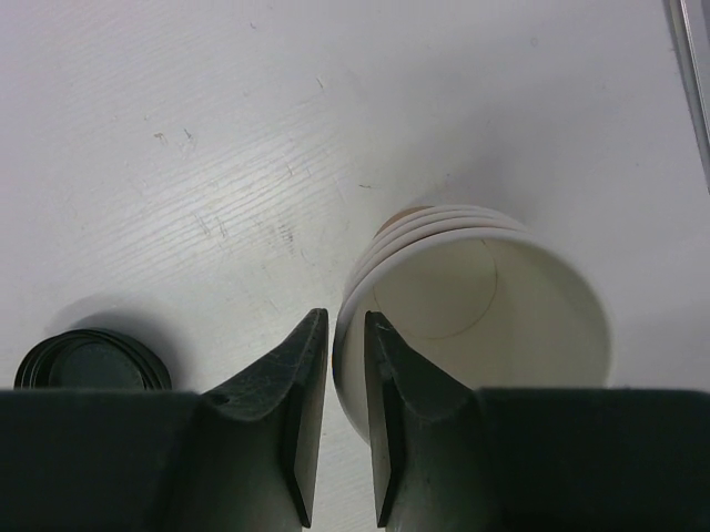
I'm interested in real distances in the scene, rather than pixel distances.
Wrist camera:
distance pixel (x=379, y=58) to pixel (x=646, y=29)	14cm
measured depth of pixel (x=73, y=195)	25cm
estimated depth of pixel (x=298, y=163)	25cm
